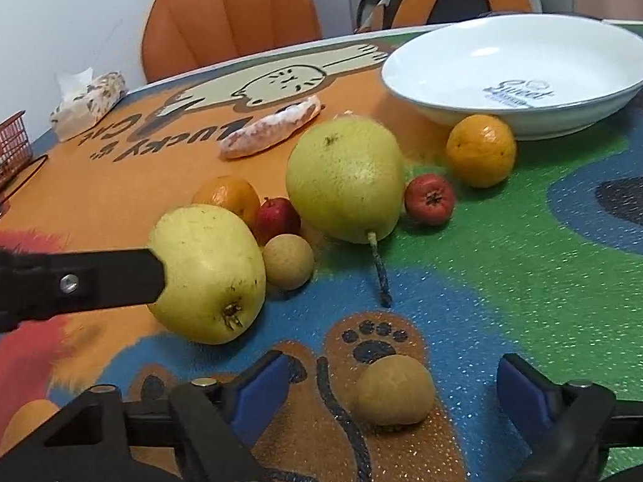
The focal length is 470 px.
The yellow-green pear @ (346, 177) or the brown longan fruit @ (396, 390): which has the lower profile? brown longan fruit
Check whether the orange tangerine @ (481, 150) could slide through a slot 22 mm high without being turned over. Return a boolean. false
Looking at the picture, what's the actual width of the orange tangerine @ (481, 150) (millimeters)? 37
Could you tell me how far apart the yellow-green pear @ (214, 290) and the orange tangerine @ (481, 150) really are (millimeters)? 147
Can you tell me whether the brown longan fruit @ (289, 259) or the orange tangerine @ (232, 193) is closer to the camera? brown longan fruit
